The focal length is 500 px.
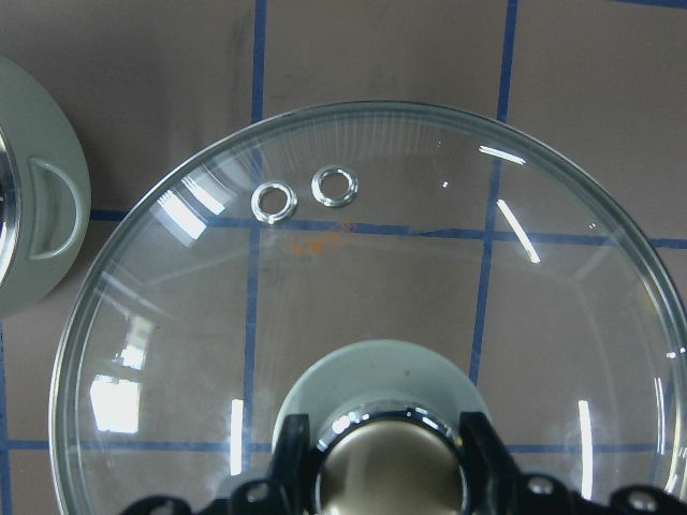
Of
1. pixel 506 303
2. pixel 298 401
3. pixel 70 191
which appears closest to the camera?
pixel 298 401

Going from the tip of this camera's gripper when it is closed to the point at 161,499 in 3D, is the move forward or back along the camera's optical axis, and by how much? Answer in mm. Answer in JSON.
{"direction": "back", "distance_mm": 57}

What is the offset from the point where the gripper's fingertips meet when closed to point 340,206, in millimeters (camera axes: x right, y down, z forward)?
(-15, -83, 79)

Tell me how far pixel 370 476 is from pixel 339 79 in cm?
40.5

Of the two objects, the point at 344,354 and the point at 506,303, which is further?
the point at 506,303

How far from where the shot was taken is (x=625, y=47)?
0.484 metres

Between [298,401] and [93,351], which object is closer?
[298,401]

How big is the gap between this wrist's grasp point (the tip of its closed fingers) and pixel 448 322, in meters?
0.364

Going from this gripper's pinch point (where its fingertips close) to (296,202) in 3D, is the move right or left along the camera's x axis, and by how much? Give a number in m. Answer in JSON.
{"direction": "left", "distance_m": 0.035}

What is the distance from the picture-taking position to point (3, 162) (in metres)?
0.330

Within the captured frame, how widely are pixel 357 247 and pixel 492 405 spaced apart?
239mm

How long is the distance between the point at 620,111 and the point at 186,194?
1.515ft

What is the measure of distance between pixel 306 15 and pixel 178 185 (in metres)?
0.319

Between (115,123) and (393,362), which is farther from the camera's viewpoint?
(115,123)

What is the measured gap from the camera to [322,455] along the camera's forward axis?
0.427 feet

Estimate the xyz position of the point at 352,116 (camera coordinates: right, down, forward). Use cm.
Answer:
(0.1, -5.3, 19.2)

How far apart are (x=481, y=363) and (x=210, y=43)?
415 mm

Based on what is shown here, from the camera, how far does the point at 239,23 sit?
1.476ft

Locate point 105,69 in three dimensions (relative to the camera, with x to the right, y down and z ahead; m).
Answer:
(-0.220, -0.167, 0.446)

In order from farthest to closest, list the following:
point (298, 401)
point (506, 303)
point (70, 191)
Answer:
point (506, 303) → point (70, 191) → point (298, 401)

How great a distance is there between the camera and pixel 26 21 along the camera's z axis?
1.423 feet

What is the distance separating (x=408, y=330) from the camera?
50.1 centimetres

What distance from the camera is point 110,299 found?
201 millimetres

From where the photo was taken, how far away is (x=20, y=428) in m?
0.496

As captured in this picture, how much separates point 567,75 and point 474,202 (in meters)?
0.161

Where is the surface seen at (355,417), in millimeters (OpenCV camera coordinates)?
(2, 44, 133)

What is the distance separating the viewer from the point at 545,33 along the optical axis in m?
0.475
